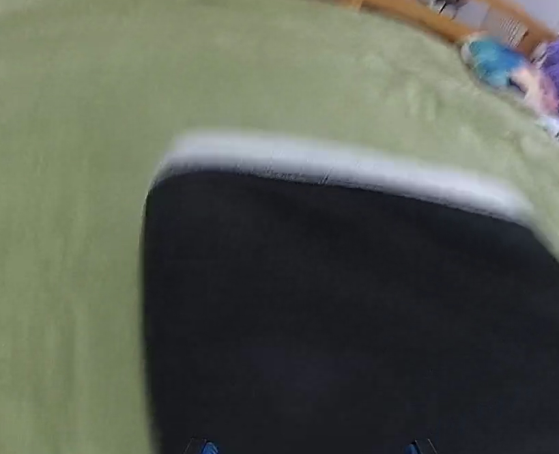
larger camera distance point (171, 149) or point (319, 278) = Point (171, 149)
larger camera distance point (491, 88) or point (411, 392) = Point (491, 88)
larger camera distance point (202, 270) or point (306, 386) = Point (202, 270)
